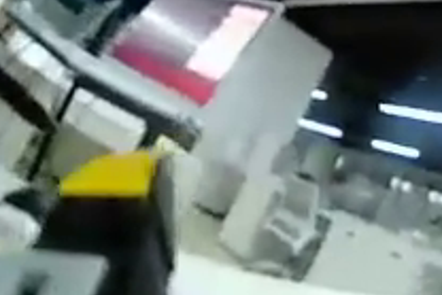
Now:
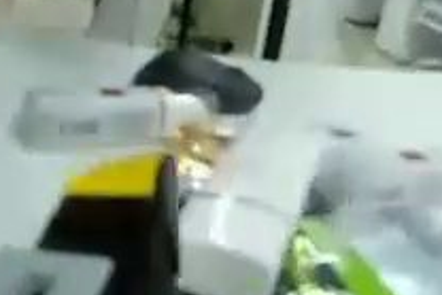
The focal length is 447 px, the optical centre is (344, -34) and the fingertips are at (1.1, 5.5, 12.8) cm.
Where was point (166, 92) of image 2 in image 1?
[26, 216]
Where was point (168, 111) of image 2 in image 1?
[25, 232]
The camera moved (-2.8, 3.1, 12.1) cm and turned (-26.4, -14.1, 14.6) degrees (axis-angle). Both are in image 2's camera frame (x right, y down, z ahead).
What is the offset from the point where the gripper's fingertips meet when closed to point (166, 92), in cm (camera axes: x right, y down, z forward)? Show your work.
Same point in image 1: (26, 216)
Lens distortion: too large to triangulate
Depth ≈ 25.3 cm
Right of the camera ≈ -11.0 cm
Down from the camera ≈ 7.8 cm
From the fingertips = (right, down, depth) - fingertips = (-11.0, 7.8, 25.3) - (1.1, 5.5, 12.8) = (-12.1, 2.3, 12.5) cm
Between the fingers? no
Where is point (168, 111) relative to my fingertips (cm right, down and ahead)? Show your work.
Same point in image 1: (25, 232)
Lens distortion: too large to triangulate
Depth ≈ 24.2 cm
Right of the camera ≈ -10.5 cm
Down from the camera ≈ 8.7 cm
From the fingertips = (right, down, depth) - fingertips = (-10.5, 8.7, 24.2) - (1.1, 5.5, 12.8) = (-11.6, 3.2, 11.4) cm
Between the fingers? no
